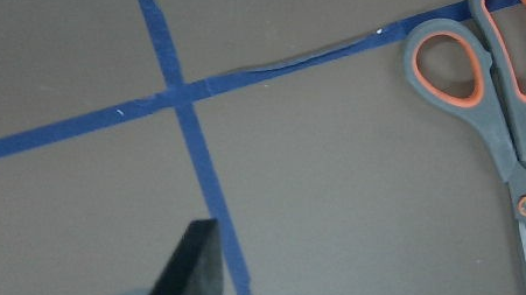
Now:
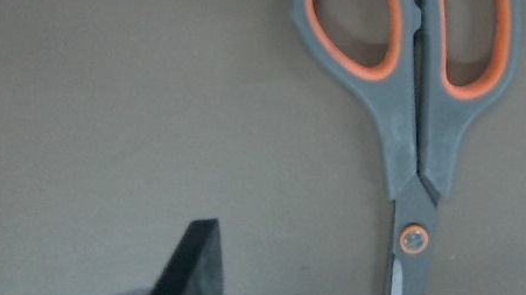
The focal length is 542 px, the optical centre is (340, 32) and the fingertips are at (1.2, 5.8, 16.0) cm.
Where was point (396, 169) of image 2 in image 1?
[502, 161]
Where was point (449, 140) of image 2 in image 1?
out of view
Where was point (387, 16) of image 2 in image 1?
[469, 62]
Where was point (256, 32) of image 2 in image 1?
[385, 95]
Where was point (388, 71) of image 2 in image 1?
[479, 98]
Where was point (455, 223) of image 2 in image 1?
out of view
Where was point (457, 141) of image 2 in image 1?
out of view
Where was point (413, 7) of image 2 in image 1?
[484, 52]
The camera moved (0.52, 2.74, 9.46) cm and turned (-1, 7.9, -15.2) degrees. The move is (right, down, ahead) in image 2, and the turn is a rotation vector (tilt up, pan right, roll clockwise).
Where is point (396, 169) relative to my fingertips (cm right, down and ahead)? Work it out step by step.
In image 1: (502, 161)
Lens distortion: small
Without the rotation = (502, 161) rotated by (1, -7.9, 15.2) degrees = (387, 175)
Disparity in x = 387 - 396 = -9 px, too small to triangulate
Depth by eye ≈ 19.1 cm
Right of the camera = (x - centre x) * depth / focal length = (396 - 340) * 19.1 / 542 = 2.0 cm
Down from the camera = (y - centre y) * depth / focal length = (169 - 32) * 19.1 / 542 = 4.8 cm
From the fingertips = (right, down, depth) - fingertips = (2.0, 4.8, 19.1) - (1.2, 5.8, 16.0) = (0.8, -1.0, 3.1) cm
Between the fingers? no
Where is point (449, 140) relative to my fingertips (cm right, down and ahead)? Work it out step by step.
In image 1: out of view, so can't triangulate
Depth by eye ≈ 19.1 cm
Right of the camera = (x - centre x) * depth / focal length = (449 - 340) * 19.1 / 542 = 3.8 cm
Down from the camera = (y - centre y) * depth / focal length = (140 - 32) * 19.1 / 542 = 3.8 cm
From the fingertips = (right, down, depth) - fingertips = (3.8, 3.8, 19.1) - (1.2, 5.8, 16.0) = (2.6, -2.0, 3.1) cm
Between the fingers? no
